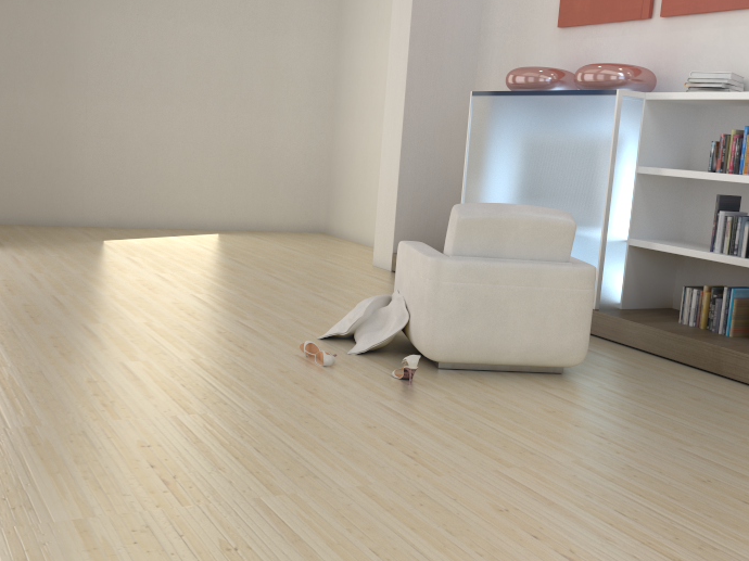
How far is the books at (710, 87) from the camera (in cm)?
587.5
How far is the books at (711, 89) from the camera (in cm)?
589.6
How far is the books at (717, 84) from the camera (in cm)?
588.4
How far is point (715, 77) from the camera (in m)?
5.861
